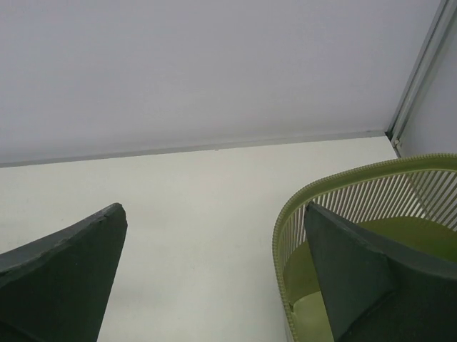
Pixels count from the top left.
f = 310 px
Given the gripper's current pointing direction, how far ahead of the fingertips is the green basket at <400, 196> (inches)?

5.3

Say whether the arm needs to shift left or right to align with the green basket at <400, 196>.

right

